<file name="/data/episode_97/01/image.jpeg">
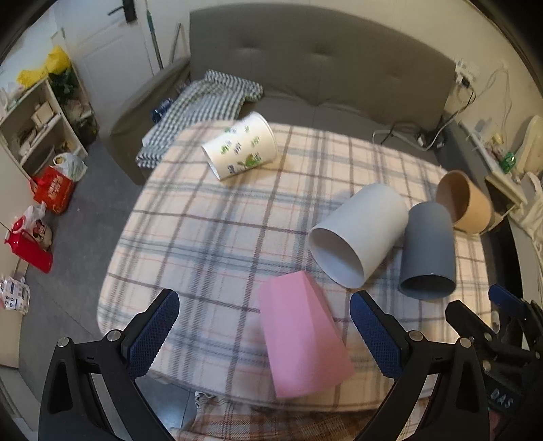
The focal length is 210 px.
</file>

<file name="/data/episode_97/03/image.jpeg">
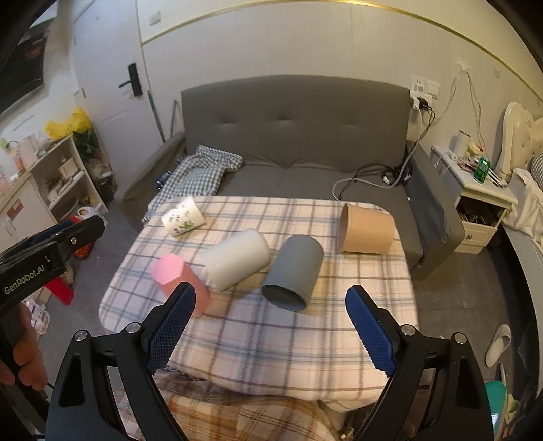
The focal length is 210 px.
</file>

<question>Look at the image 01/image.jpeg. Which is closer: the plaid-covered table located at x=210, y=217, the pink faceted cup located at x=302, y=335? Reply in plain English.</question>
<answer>Of the plaid-covered table located at x=210, y=217 and the pink faceted cup located at x=302, y=335, the lower depth value goes to the pink faceted cup.</answer>
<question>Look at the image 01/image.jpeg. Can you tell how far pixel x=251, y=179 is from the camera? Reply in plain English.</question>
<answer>As far as I can tell, pixel x=251, y=179 is 27.3 cm from the camera.</answer>
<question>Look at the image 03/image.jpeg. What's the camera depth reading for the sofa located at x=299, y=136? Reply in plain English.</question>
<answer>The camera is separated from the sofa located at x=299, y=136 by 90.9 cm.</answer>
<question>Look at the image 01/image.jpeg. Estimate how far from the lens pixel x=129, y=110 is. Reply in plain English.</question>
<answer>The distance between the lens and pixel x=129, y=110 is 53.9 cm.</answer>
